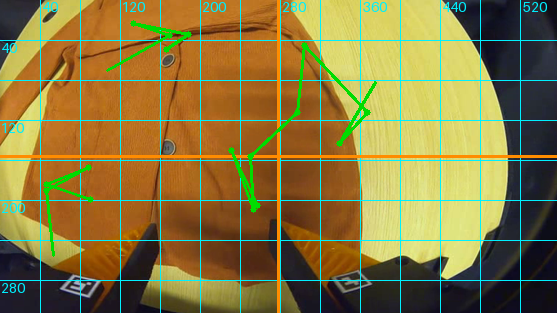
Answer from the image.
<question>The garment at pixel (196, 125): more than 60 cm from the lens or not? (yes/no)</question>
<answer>no</answer>
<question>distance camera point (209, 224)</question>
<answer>about 23.2 cm</answer>
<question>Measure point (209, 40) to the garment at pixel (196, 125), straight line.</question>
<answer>about 14.3 cm</answer>
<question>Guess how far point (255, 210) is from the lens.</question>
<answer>about 24.0 cm</answer>
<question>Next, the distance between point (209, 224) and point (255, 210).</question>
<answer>about 5.0 cm</answer>
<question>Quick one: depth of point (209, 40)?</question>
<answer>about 27.7 cm</answer>
